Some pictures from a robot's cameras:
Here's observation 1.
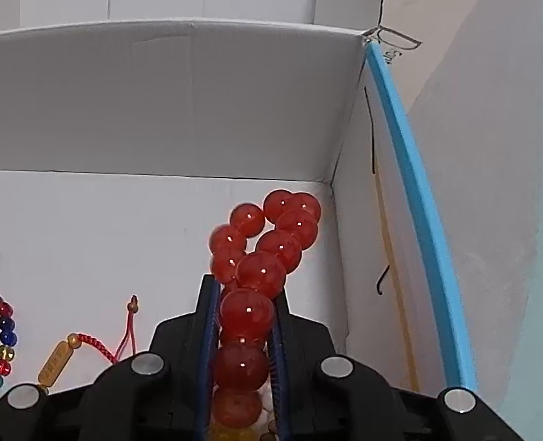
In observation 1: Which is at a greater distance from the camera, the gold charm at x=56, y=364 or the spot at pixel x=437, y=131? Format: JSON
{"estimate": "spot at pixel x=437, y=131"}
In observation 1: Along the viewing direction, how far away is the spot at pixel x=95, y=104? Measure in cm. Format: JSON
{"estimate_cm": 22.1}
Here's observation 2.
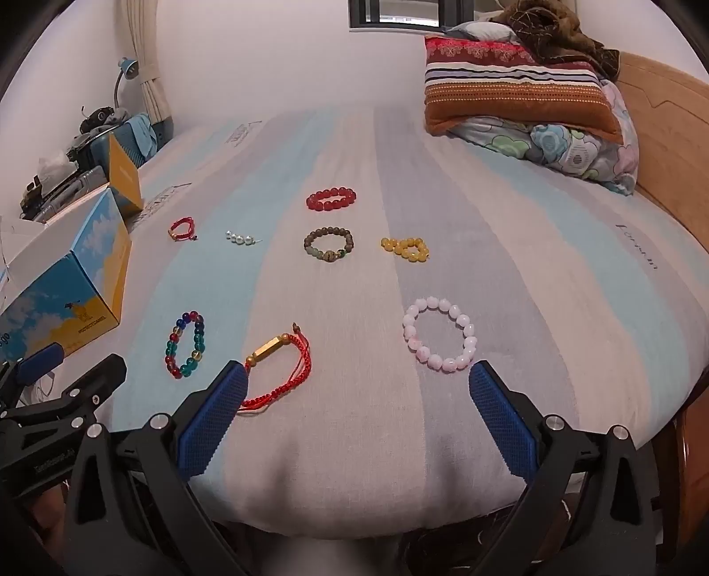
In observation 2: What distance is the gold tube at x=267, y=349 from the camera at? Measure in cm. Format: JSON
{"estimate_cm": 21.7}
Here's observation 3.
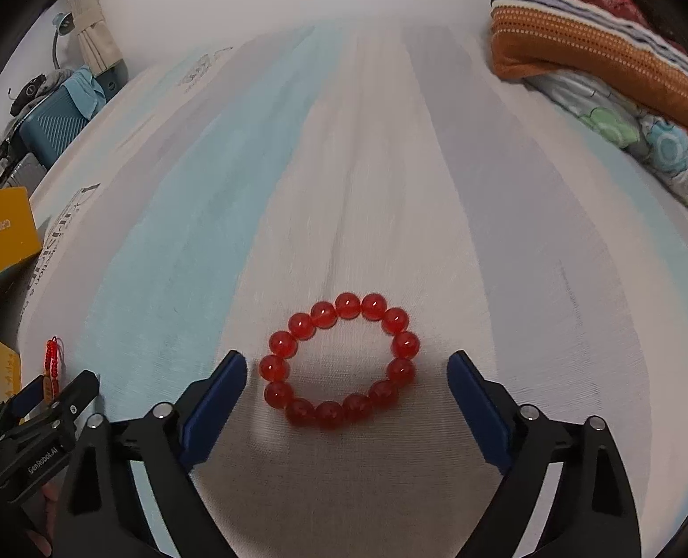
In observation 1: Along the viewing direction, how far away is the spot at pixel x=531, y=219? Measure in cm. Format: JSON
{"estimate_cm": 28.0}
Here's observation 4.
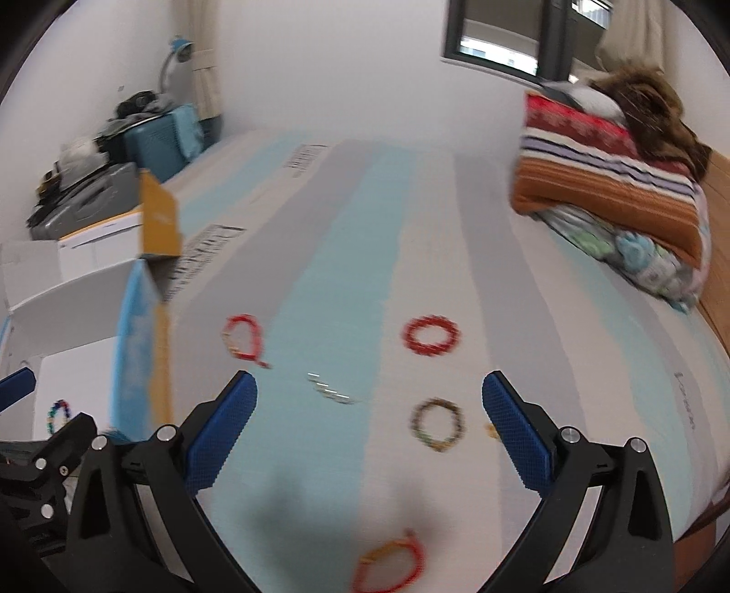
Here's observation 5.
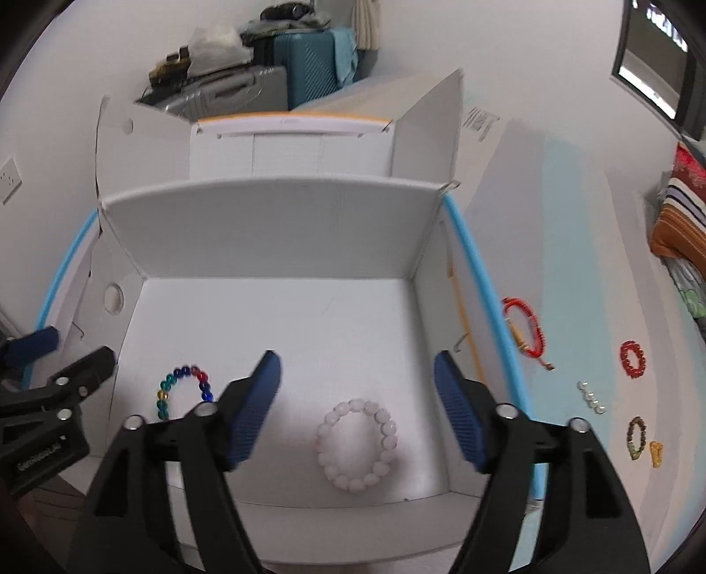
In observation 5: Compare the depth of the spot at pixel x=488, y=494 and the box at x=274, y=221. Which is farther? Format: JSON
{"estimate": "box at x=274, y=221"}
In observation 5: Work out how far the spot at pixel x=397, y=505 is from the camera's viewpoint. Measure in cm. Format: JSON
{"estimate_cm": 16.4}
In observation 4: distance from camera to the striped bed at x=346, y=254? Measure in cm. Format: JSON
{"estimate_cm": 50.7}
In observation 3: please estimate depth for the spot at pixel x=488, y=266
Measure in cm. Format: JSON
{"estimate_cm": 15.4}
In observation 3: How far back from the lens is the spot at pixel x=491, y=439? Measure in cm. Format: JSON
{"estimate_cm": 6.5}
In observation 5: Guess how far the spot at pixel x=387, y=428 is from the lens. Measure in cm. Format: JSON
{"estimate_cm": 19.8}
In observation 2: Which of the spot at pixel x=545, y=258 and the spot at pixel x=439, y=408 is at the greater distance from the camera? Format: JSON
{"estimate": "spot at pixel x=545, y=258"}
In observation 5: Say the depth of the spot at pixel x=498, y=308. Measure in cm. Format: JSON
{"estimate_cm": 14.2}
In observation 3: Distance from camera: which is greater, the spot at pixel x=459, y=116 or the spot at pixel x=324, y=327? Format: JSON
{"estimate": "spot at pixel x=459, y=116"}
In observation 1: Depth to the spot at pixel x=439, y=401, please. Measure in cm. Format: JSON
{"estimate_cm": 6.7}
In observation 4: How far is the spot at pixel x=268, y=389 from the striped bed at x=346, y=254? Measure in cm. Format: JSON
{"estimate_cm": 28.9}
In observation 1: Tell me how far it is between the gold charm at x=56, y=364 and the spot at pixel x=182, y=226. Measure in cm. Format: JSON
{"estimate_cm": 11.8}
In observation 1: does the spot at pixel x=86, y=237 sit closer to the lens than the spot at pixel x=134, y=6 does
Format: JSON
{"estimate": true}
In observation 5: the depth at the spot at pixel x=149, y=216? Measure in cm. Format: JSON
{"estimate_cm": 19.3}
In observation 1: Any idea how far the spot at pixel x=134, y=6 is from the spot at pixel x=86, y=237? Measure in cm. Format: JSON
{"estimate_cm": 27.4}
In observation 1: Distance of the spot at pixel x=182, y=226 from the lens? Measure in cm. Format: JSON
{"estimate_cm": 25.4}
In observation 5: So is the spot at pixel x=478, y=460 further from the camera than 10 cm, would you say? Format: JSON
{"estimate": false}
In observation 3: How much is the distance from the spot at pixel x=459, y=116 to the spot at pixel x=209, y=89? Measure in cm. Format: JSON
{"estimate_cm": 46.9}
